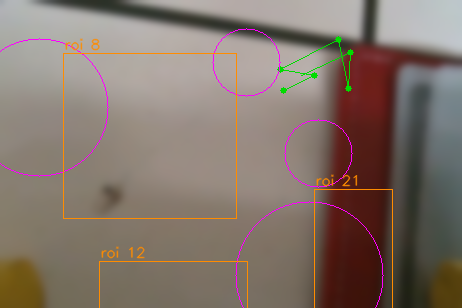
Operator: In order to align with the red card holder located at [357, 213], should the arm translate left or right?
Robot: right
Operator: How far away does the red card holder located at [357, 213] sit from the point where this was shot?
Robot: 10.1 cm
